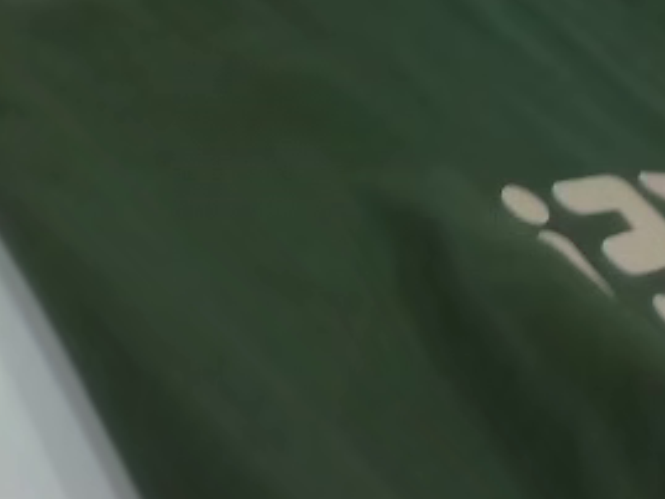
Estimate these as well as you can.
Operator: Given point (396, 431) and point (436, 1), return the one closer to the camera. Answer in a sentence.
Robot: Comparing point (396, 431) and point (436, 1), the smaller distance from the camera belongs to point (396, 431).
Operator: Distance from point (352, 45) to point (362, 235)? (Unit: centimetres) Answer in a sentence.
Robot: Taking depth into account, point (362, 235) and point (352, 45) are 8.8cm apart.
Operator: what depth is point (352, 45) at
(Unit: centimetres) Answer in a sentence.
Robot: The depth of point (352, 45) is 39.5cm.
